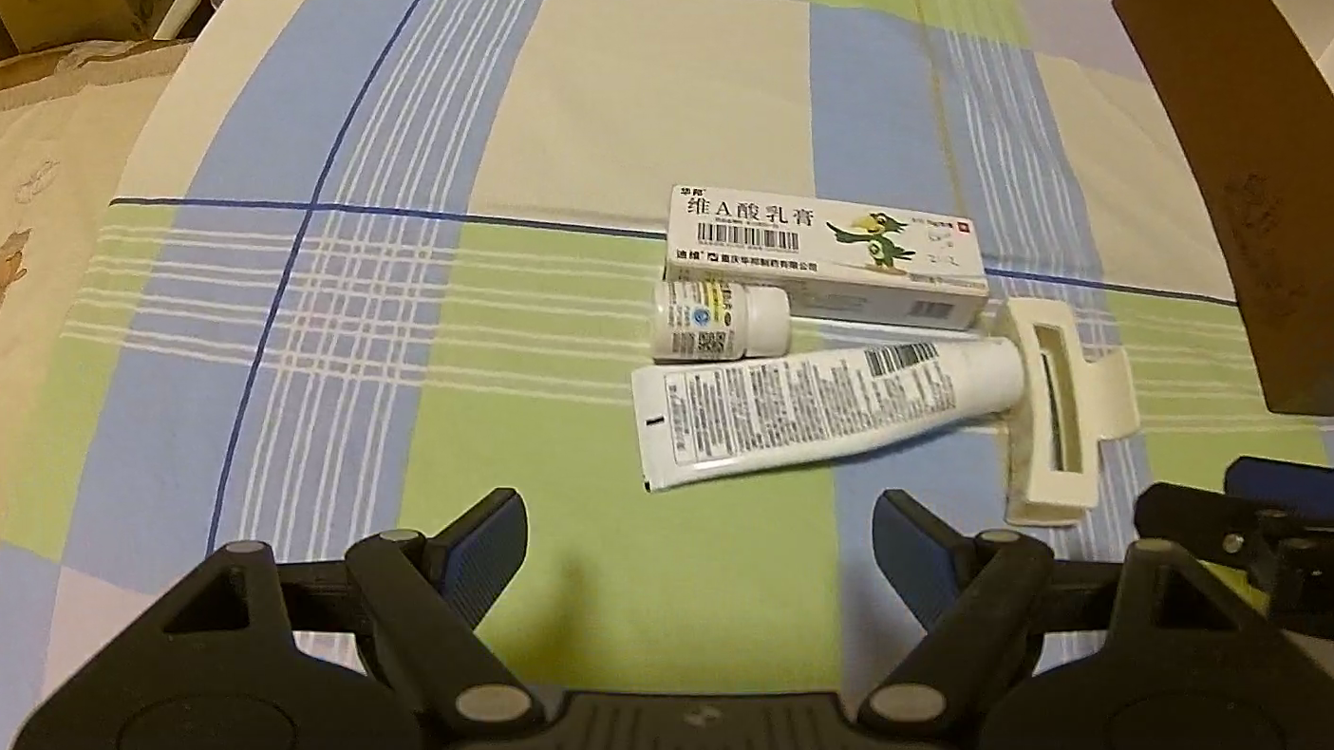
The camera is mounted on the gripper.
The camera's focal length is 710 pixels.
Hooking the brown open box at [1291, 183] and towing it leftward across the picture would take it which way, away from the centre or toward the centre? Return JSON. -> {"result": "toward the centre"}
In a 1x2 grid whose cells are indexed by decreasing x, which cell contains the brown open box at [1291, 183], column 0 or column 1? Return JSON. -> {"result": "column 0"}
